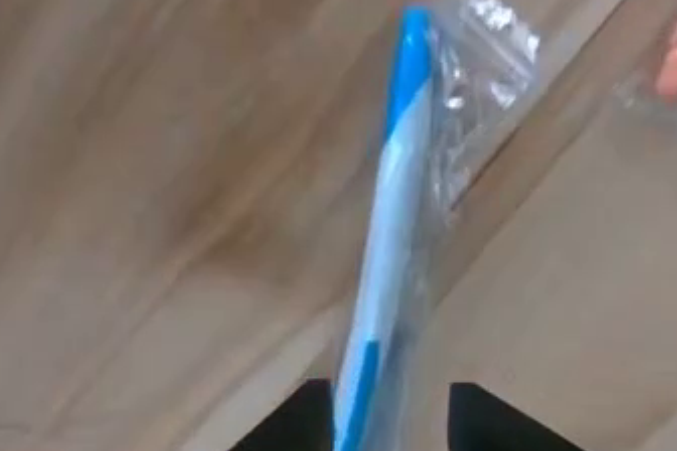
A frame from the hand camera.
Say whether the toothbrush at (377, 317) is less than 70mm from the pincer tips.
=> Yes
